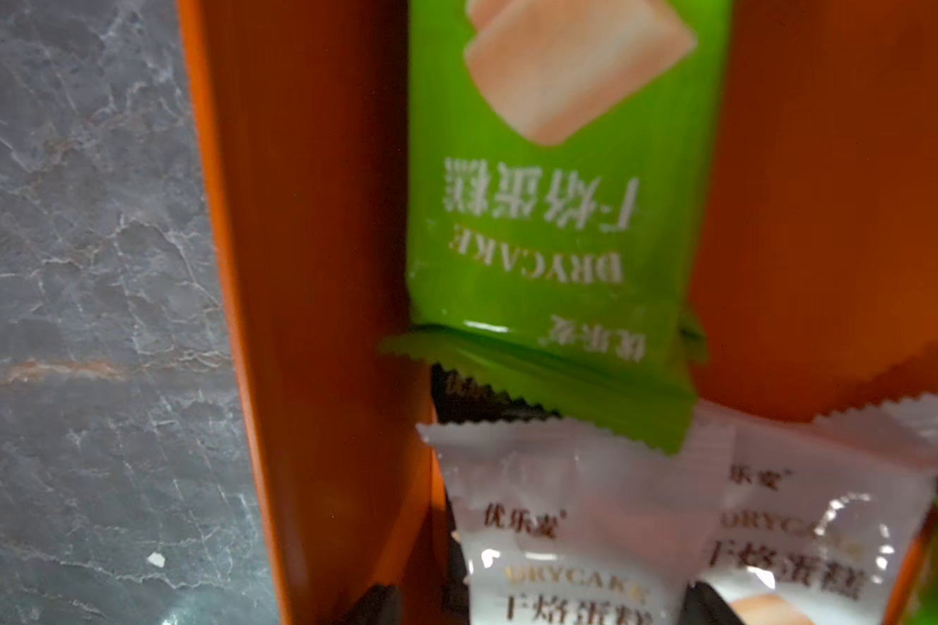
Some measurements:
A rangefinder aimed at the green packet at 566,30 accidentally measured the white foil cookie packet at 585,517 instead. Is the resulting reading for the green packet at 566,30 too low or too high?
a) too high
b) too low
a
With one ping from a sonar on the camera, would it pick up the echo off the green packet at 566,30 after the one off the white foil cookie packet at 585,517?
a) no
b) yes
a
